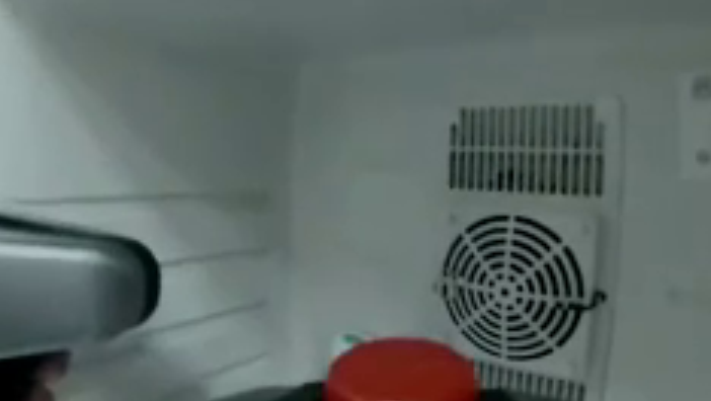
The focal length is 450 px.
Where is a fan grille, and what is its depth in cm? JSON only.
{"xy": [518, 299], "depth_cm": 23.4}
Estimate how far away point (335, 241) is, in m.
0.310
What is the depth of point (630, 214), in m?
0.212
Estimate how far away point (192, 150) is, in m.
0.265
